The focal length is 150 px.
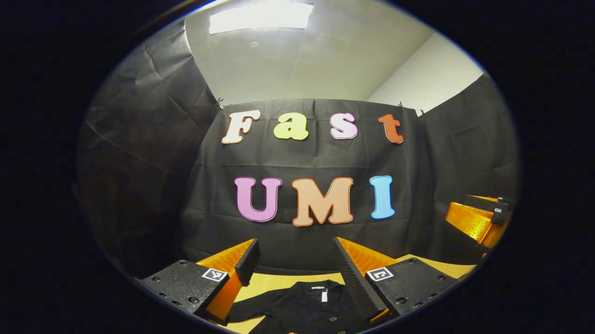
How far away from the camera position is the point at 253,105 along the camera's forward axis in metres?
1.128

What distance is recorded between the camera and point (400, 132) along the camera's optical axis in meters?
0.819

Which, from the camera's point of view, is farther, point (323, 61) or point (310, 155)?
point (323, 61)

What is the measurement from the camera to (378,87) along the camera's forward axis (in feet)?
5.752

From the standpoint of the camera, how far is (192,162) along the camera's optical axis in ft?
2.891

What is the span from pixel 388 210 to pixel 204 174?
1.225 metres

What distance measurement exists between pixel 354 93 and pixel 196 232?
2.833 m

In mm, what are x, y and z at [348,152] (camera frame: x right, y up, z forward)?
(307, 110, 840)

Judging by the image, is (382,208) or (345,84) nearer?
(382,208)

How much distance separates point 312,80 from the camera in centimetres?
191.1

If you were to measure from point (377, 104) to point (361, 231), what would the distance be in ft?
3.420

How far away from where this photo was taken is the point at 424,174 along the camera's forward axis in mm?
656

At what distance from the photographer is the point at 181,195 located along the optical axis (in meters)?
0.762

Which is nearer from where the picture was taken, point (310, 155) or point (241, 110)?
point (310, 155)

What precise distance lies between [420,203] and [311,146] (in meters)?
0.801

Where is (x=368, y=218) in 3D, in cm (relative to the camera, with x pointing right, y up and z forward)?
(40.2, -31.5, 71.7)

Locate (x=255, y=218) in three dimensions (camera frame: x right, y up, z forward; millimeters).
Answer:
(-244, -332, 796)

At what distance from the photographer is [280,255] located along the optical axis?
2.313ft

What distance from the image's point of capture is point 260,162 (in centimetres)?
91.7

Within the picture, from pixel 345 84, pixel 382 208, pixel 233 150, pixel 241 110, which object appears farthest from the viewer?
pixel 345 84

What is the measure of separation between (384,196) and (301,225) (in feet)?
1.663

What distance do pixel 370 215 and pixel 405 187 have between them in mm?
289

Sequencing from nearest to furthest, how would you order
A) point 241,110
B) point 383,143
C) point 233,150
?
point 383,143
point 233,150
point 241,110
